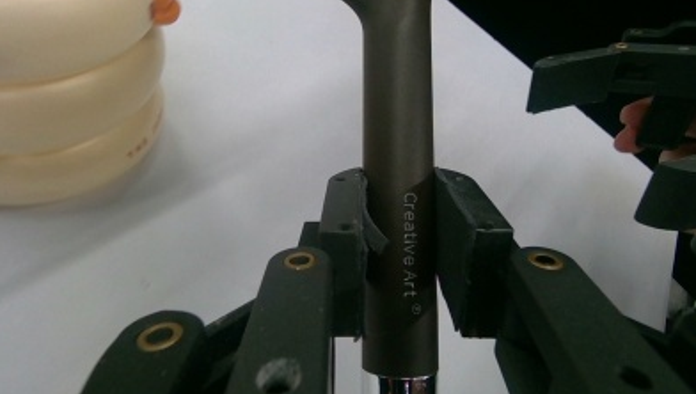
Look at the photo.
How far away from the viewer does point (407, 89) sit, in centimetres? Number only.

9.0

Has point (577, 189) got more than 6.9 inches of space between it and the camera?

Yes

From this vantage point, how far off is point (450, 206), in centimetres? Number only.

8.1

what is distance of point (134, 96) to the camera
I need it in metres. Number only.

0.147

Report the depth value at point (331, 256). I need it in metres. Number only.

0.070

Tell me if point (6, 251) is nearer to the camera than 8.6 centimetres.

No

